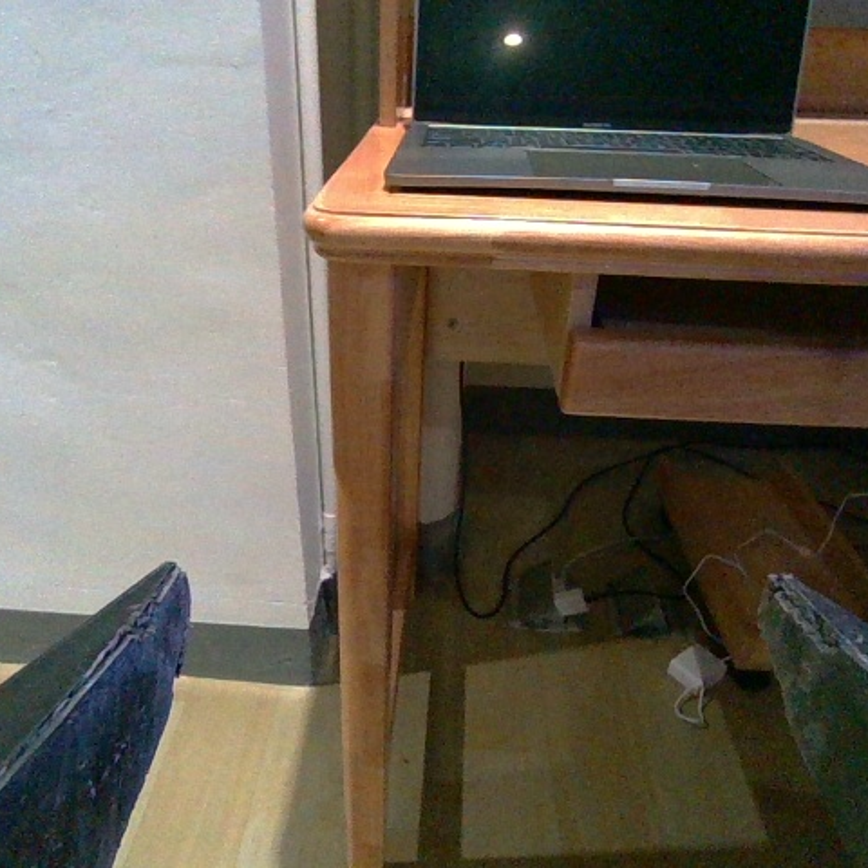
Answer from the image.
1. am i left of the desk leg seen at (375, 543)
no
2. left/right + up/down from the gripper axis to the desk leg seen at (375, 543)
0.032 m to the left, then 0.234 m down
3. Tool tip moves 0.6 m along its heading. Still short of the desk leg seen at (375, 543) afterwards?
no
